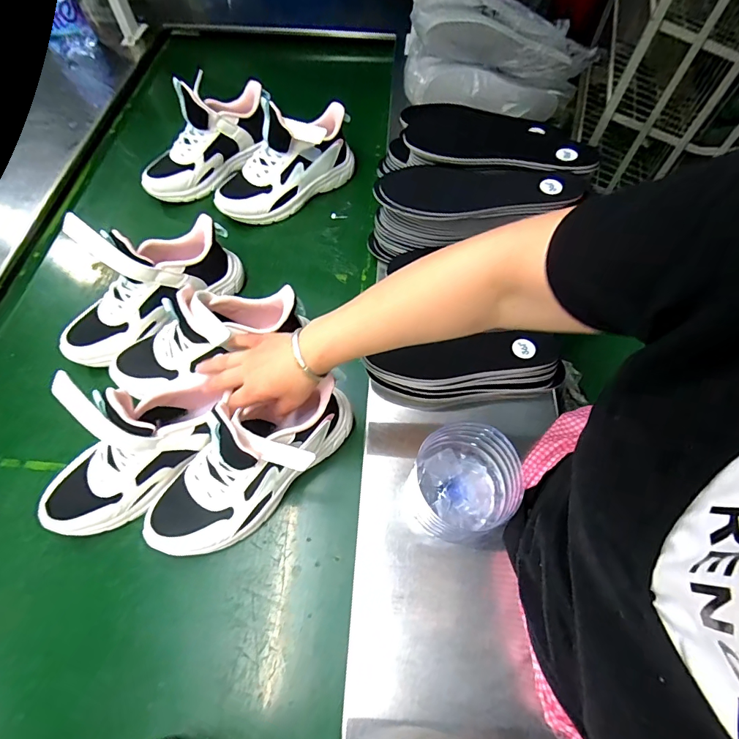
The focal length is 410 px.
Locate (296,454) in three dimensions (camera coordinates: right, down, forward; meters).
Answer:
(-0.071, 0.082, 0.397)

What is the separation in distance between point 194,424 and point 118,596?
0.664 feet

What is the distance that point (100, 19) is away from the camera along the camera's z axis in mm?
1132

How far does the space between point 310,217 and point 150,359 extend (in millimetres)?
366

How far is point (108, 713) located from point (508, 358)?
0.541 metres

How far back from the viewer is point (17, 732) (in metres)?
0.382

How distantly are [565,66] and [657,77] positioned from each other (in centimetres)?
90.2

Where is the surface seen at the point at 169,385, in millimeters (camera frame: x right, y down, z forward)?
(-249, 20, 508)

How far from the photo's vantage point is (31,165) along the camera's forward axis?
0.721 meters

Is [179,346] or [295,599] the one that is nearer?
[295,599]

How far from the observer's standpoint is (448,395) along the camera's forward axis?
50.7cm

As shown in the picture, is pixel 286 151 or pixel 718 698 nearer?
pixel 718 698

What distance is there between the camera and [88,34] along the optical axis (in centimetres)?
88.9

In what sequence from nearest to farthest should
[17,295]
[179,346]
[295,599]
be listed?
[295,599] → [179,346] → [17,295]

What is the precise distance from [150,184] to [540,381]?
27.06 inches

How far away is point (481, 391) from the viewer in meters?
0.509

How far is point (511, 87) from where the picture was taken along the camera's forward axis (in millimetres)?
755

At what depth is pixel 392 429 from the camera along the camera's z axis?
25.06 inches

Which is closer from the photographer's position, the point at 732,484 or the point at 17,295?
the point at 732,484

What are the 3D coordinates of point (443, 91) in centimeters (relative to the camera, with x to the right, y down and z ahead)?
(13.2, -49.9, 73.1)

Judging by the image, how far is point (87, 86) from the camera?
0.947m

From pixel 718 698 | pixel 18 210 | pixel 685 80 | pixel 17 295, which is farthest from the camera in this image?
pixel 685 80

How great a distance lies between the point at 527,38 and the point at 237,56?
75.8 centimetres
